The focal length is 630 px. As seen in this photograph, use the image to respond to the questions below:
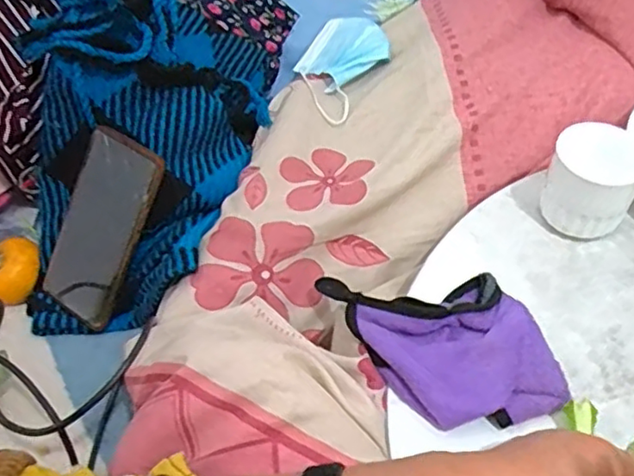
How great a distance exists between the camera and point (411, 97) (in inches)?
22.50

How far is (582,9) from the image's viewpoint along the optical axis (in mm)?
607

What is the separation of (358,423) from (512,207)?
0.231 m

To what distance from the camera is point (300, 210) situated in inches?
20.30

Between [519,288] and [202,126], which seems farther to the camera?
[202,126]

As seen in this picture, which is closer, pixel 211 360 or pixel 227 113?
pixel 211 360

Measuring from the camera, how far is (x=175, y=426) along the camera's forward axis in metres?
0.388

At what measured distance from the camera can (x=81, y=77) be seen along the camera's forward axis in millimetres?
529

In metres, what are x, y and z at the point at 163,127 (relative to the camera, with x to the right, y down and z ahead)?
(-0.129, -0.093, 0.532)

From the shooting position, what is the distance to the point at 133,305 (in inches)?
21.74

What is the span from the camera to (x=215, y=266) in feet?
1.589

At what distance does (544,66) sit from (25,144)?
46.9cm

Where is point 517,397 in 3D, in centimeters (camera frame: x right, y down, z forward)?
(12.7, 10.1, 39.7)

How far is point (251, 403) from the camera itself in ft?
1.258

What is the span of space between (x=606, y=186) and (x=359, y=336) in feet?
0.686

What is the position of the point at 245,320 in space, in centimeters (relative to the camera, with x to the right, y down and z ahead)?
(-4.9, 5.7, 43.9)

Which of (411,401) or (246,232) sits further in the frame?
(246,232)

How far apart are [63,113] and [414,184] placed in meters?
0.304

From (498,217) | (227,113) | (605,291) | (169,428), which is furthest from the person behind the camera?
(227,113)

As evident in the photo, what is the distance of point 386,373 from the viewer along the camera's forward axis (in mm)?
415

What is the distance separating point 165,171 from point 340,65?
0.679 ft

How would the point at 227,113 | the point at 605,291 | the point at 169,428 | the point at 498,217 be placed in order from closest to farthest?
the point at 169,428
the point at 605,291
the point at 498,217
the point at 227,113

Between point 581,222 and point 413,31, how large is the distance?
10.99 inches
